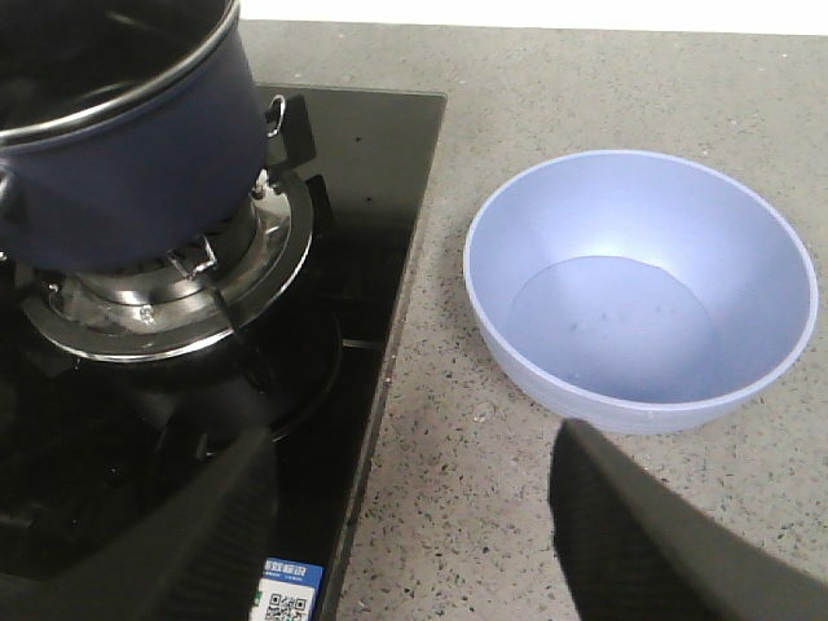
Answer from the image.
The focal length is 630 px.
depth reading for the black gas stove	31.2 centimetres.
